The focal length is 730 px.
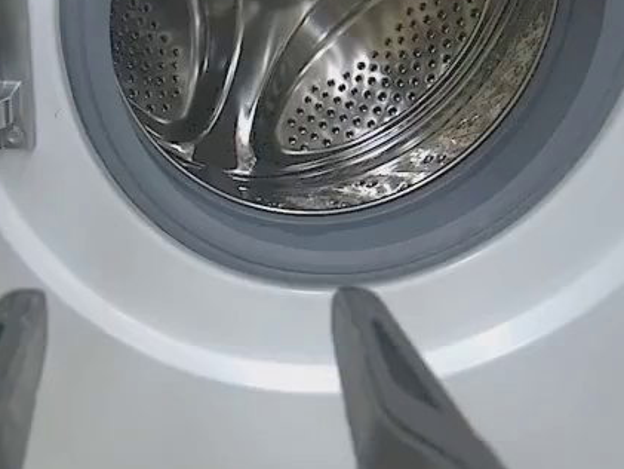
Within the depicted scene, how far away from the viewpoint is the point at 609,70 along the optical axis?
46.3cm

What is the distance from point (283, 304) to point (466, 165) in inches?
6.13

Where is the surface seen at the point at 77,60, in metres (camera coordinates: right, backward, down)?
(-0.139, -0.415, -0.103)

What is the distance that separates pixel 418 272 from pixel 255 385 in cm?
14.0

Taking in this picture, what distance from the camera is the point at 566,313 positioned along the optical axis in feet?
1.726

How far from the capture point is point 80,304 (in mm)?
474

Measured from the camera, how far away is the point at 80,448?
0.528m

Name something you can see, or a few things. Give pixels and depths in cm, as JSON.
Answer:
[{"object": "washing machine", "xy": [209, 451], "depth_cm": 54.3}]

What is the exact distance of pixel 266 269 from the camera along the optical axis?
0.498m

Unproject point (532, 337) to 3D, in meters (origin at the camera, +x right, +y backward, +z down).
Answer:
(0.151, -0.529, 0.073)

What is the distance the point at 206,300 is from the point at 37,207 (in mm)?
132

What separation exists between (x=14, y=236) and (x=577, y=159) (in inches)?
14.34

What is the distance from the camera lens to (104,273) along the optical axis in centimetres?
48.1

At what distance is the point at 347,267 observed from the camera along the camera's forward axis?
503mm

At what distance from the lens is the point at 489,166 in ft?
1.652
